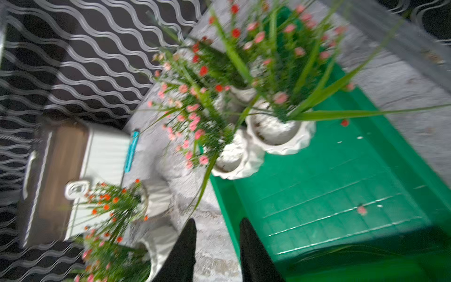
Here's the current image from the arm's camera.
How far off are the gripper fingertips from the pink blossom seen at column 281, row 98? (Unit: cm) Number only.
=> 12.9
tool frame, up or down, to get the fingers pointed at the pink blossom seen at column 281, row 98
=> up
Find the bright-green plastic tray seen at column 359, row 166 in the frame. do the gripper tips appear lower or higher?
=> lower
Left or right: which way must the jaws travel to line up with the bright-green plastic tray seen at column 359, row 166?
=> right
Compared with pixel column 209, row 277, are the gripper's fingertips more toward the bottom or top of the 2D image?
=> top
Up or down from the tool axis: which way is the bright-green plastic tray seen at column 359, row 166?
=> down
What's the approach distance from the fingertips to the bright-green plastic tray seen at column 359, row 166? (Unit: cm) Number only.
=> 12.2
